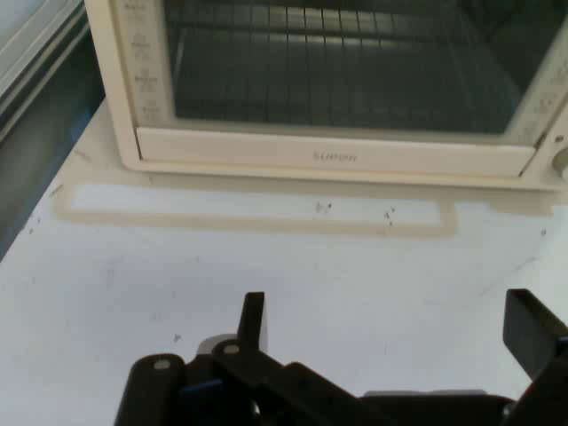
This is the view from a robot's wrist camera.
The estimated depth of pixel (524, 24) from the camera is 17.3 inches.
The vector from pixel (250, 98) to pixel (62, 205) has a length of 8.3 inches.
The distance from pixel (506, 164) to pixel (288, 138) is 8.5 inches.
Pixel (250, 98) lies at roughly 19.4 inches from the camera.
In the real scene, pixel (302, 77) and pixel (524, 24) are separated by 7.4 inches, point to point.
